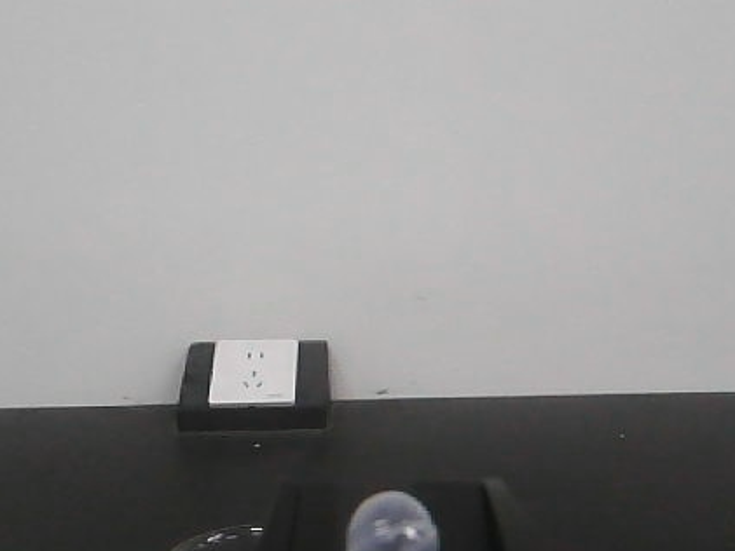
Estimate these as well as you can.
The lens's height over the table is twenty-nine centimetres.
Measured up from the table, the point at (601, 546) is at zero centimetres.
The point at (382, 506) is twenty-five centimetres above the table.
